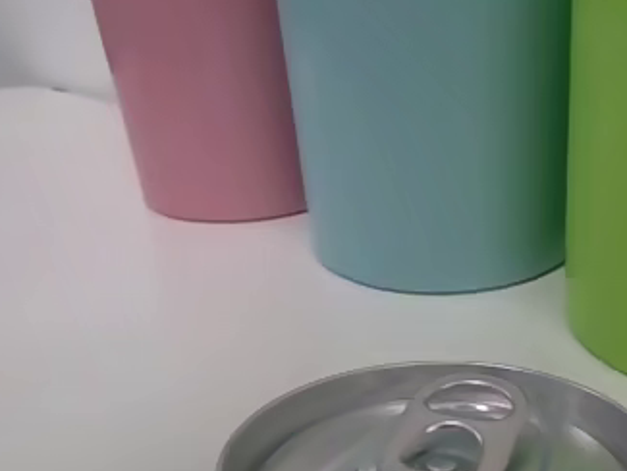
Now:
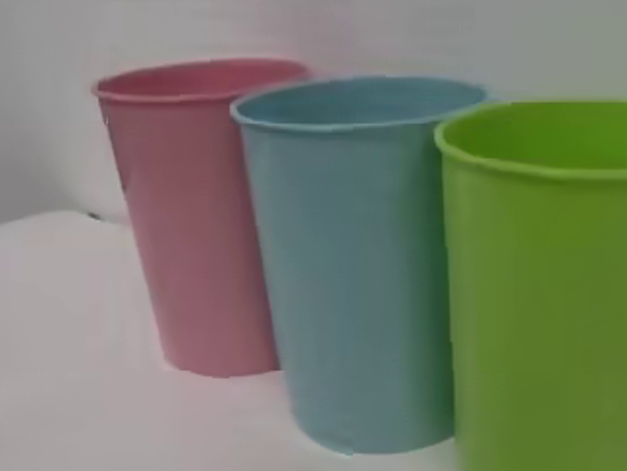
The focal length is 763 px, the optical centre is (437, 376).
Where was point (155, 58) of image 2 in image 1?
out of view
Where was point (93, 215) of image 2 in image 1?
[58, 88]
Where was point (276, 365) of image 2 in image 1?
[296, 207]
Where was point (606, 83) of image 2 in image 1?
out of view
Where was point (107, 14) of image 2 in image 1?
out of view
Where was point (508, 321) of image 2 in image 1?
out of view
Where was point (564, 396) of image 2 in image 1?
out of view
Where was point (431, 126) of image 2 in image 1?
out of view
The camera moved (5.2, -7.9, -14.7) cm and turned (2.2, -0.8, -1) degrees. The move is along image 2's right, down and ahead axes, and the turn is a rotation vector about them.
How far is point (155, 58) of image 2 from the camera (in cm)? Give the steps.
In image 1: out of view, so can't triangulate
Depth: about 75.0 cm
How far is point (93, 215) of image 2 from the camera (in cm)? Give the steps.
In image 1: (58, 88)
Lens distortion: small
Corrected for the turn = (58, 88) rotated by (-2.2, 0.8, 1) degrees = (81, 116)
Disparity in y = 116 - 215 = -99 px
Pixels from centre = 116 - 376 = -260 px
Depth = (focal length * move down - pixels from centre * move ahead) / disparity = (763 * (-7.9) - (-260) * (-14.7)) / (-99) = (-6027.7 - 3822) / (-99) = -9849.7 / (-99) = 99.5 cm
